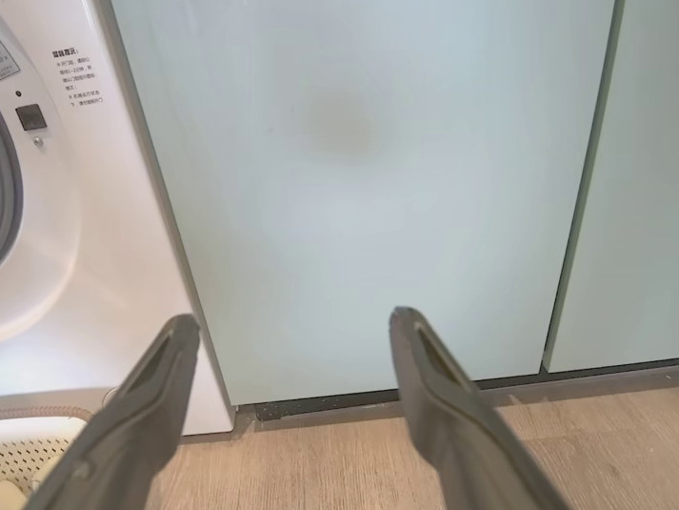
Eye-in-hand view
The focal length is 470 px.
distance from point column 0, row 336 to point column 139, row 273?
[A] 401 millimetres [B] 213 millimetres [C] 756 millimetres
B
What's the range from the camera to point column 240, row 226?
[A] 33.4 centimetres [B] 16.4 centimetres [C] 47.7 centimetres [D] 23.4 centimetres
C
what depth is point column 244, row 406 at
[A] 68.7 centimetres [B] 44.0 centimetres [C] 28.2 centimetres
A
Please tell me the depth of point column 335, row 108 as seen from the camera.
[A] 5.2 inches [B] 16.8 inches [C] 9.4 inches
B
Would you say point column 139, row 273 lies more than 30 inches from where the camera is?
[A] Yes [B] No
B
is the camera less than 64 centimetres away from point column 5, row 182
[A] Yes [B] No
A
